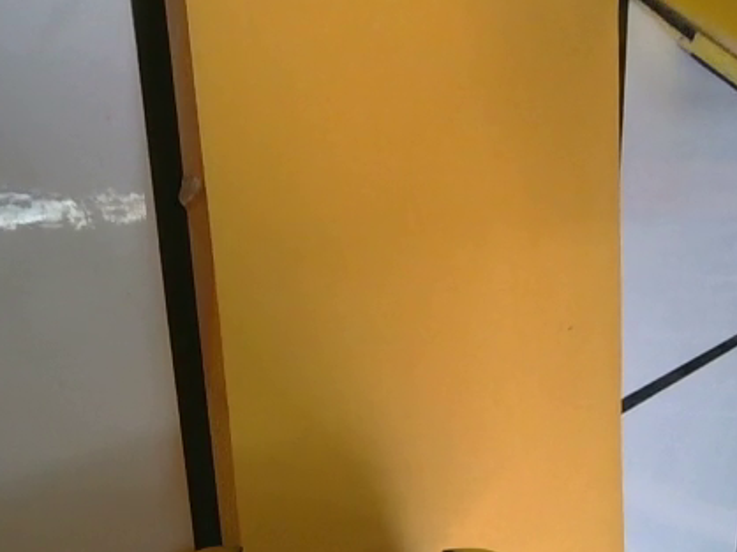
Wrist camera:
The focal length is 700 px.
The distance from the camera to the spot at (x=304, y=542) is 0.094 m.
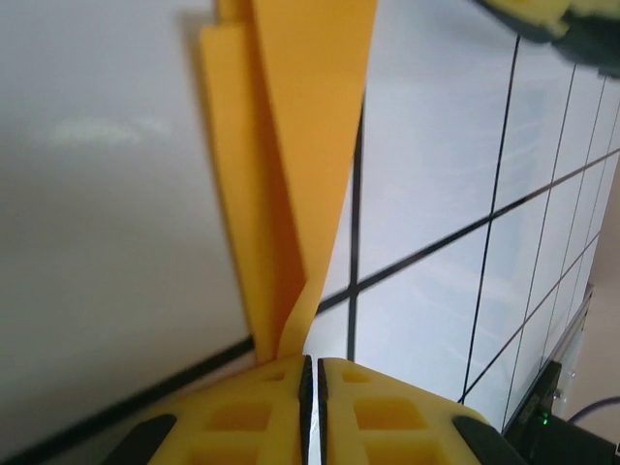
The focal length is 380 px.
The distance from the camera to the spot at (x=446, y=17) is 0.109 m.
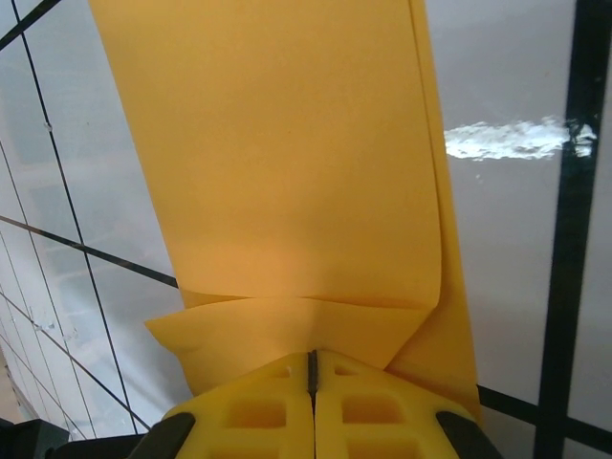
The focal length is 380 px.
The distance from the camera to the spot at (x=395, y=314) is 0.074 m.
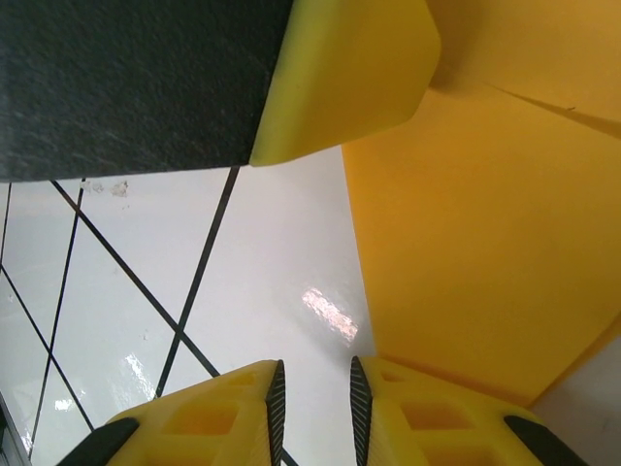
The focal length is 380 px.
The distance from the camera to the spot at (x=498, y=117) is 0.079 m.
